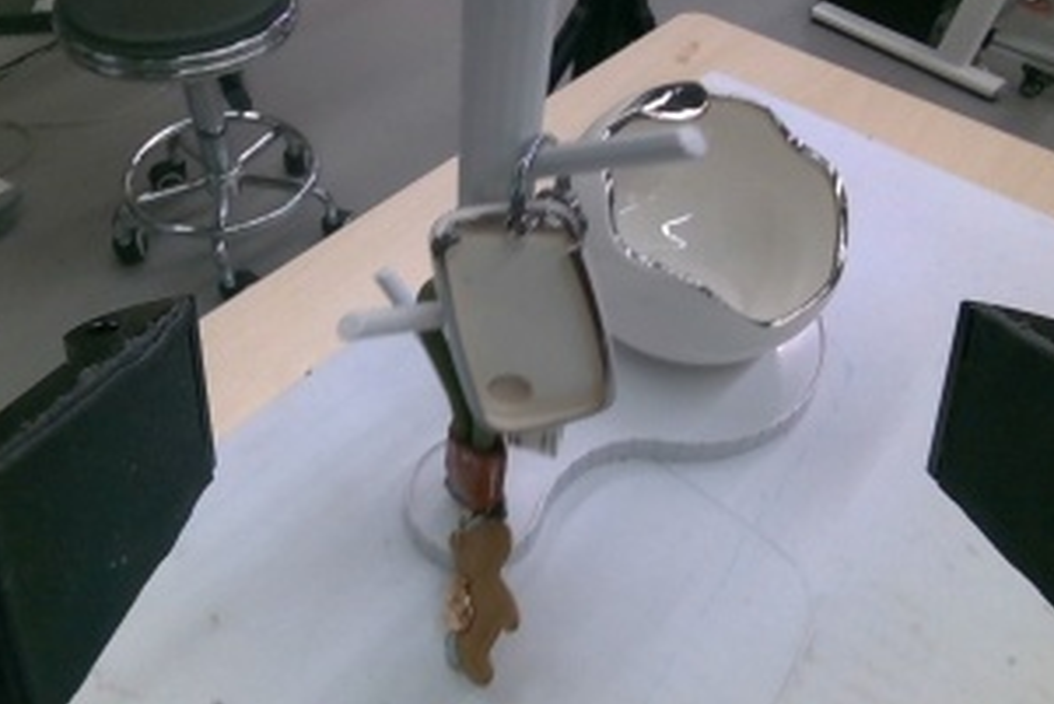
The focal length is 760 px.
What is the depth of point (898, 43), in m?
1.898
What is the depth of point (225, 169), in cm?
124.8
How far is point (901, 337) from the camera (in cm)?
40.4
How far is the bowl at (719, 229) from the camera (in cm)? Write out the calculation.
Physical size ≈ 12.8 cm
Opposite edges: (710, 96), (710, 362)
Apparent size = 362 - 96 = 266 px
Distance from the camera = focal length × physical size / apparent size = 760 × 12.8 / 266 = 36.6 cm
